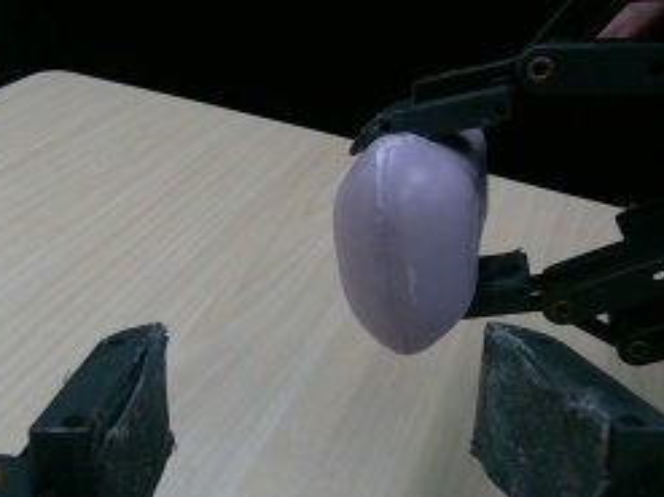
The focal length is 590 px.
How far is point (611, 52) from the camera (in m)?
0.13
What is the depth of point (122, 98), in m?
0.56
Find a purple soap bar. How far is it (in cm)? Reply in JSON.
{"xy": [409, 235], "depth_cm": 12.4}
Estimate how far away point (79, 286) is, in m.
0.34
